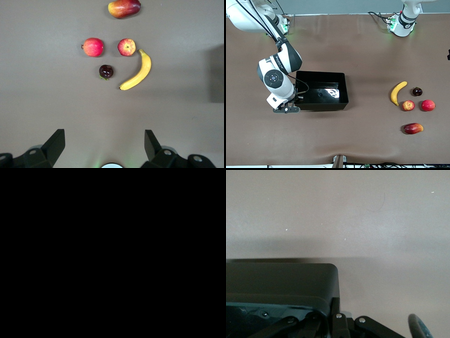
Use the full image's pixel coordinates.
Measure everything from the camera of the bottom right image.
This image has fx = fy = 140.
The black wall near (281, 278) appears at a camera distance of 154 mm.
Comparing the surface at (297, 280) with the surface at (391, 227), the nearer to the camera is the surface at (297, 280).
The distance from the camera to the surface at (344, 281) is 344 mm.
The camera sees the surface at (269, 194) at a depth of 310 mm.
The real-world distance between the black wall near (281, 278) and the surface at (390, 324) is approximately 332 mm.
